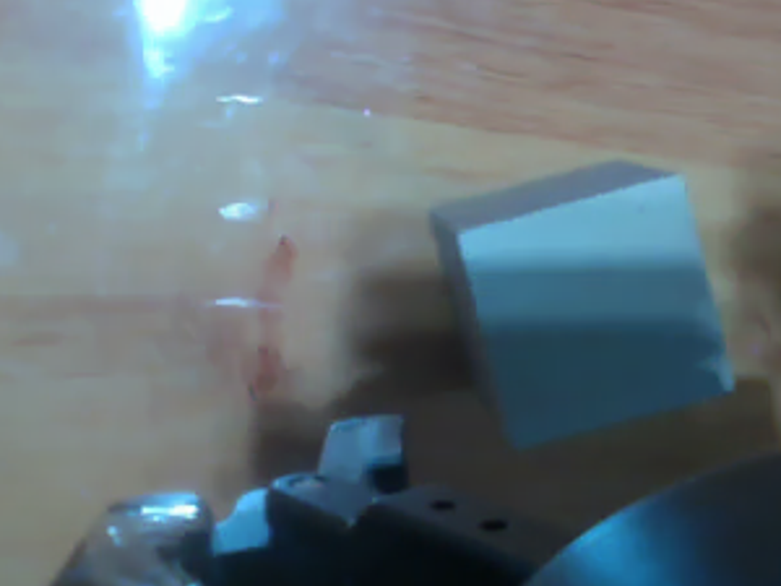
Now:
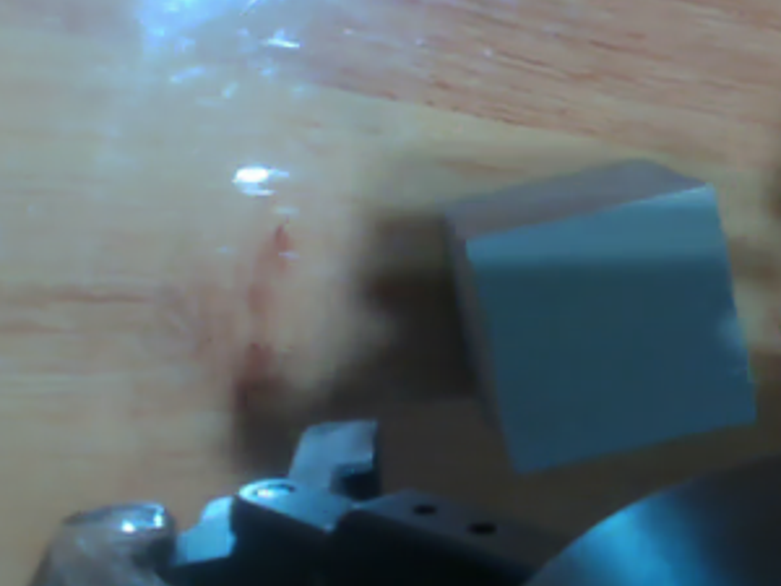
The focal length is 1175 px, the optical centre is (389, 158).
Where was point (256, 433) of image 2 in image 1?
[270, 438]
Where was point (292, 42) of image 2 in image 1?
[286, 65]
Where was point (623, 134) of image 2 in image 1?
[595, 137]
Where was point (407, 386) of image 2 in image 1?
[405, 384]
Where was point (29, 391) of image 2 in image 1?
[48, 403]
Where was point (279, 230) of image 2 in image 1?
[283, 240]
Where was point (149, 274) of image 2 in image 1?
[158, 287]
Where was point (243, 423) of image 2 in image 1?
[258, 426]
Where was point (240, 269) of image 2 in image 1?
[243, 278]
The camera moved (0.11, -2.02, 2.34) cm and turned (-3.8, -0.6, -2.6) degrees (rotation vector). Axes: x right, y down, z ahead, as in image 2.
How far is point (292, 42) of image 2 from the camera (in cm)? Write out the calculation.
Same point in image 1: (286, 65)
Lens distortion: small
With the camera's turn undone = (286, 65) rotated by (3.8, 0.6, 2.6) degrees = (304, -18)
Parallax in y = -18 - 42 = -60 px
Pixels from centre = -18 - 158 = -176 px
Depth = (focal length * move down - pixels from centre * move ahead) / parallax = (1175 * (-2.02) - (-176) * 2.34) / (-60) = (-2373.5 - (-411.84)) / (-60) = -1961.66 / (-60) = 32.7 cm
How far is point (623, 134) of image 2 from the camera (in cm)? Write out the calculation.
Same point in image 1: (595, 137)
Lens distortion: small
With the camera's turn undone = (595, 137) rotated by (3.8, 0.6, 2.6) degrees = (611, 68)
Parallax in y = 68 - 134 = -66 px
Pixels from centre = 68 - 158 = -90 px
Depth = (focal length * move down - pixels from centre * move ahead) / parallax = (1175 * (-2.02) - (-90) * 2.34) / (-66) = (-2373.5 - (-210.6)) / (-66) = -2162.9 / (-66) = 32.8 cm
